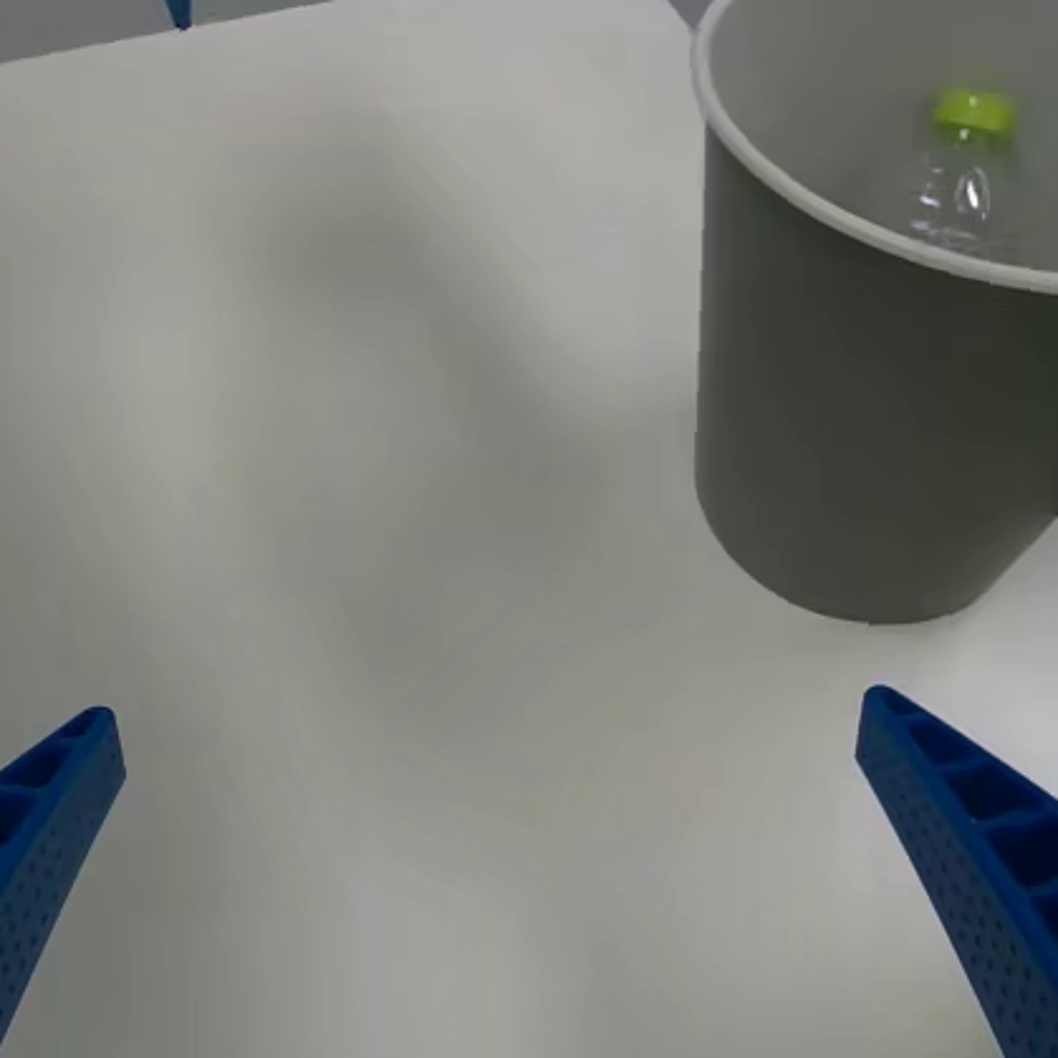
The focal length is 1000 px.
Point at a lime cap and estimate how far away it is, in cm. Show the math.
Location: (953, 109)
Endpoints: (936, 104), (1016, 118)
Size in pixels = sqrt((1016 - 936)^2 + (118 - 104)^2) = 81 px
Real size ≈ 3.2 cm
Depth = focal length * real size / size in pixels = 1000 * 3.2 / 81 = 39.5 cm
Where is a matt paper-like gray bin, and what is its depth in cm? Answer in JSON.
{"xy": [852, 417], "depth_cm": 33.7}
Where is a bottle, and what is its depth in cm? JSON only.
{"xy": [970, 183], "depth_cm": 41.4}
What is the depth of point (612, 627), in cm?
45.2
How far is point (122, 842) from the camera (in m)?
0.397
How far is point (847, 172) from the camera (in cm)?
45.3
